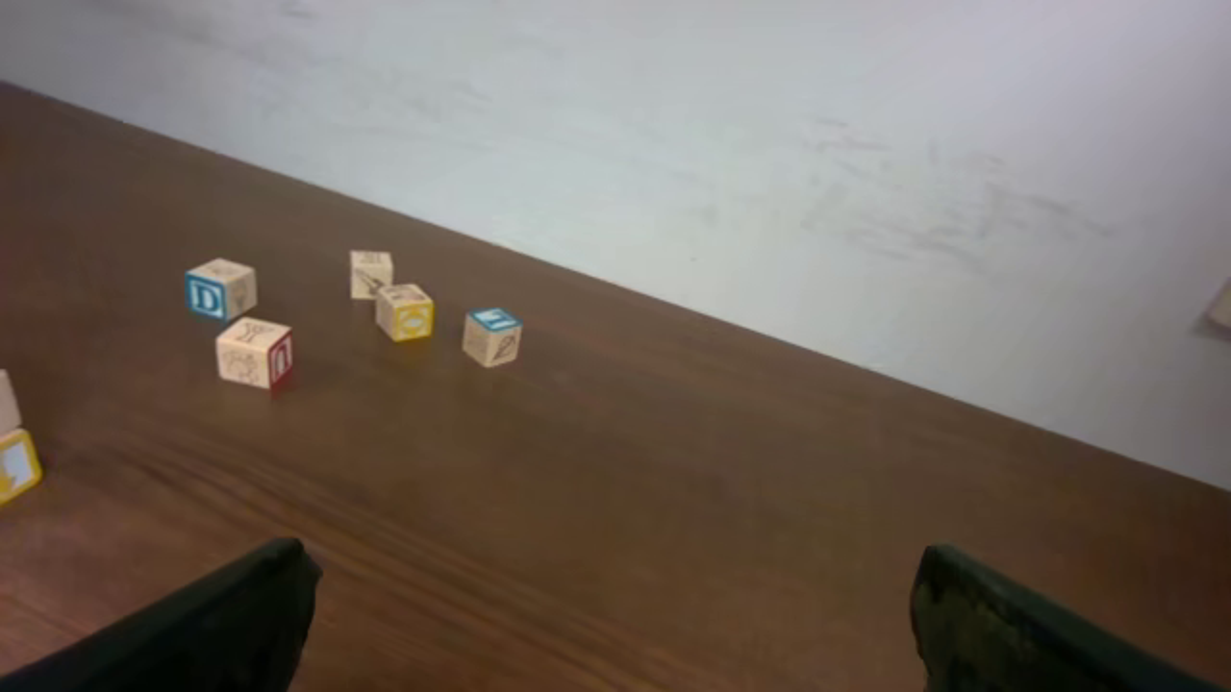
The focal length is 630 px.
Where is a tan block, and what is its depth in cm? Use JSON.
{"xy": [254, 345], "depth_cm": 36.7}
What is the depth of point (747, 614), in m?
0.316
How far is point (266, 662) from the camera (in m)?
0.083
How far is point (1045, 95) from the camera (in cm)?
48.3
